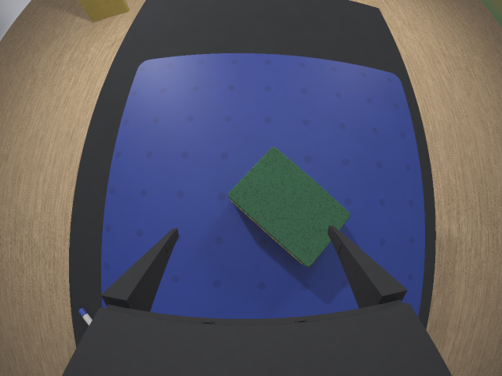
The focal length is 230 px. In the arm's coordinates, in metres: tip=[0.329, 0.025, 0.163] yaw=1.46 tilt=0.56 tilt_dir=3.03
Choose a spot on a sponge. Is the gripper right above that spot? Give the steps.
Sponge: pixel (289, 206)
Where the gripper would land: (253, 232)
Offset right in the picture ≈ 0.036 m
Offset up in the picture ≈ 0.024 m
Picture right, in the arm's axes = (cos(yaw), sin(yaw)) = (cos(1.46), sin(1.46)) = (0.111, 0.994)
Picture up, in the arm's axes = (-sin(yaw), cos(yaw)) = (-0.994, 0.111)
Move = offset right × picture right + offset up × picture up = 0.036 × (0.111, 0.994) + 0.024 × (-0.994, 0.111) = (-0.020, 0.038) m
New position = tip + move = (0.329, 0.025) + (-0.020, 0.038) = (0.309, 0.063) m
Distance to move = √((-0.020)² + 0.038²) = 0.043 m
Lined up (within 0.02 m)? 0.043 ≥ 0.02, so no
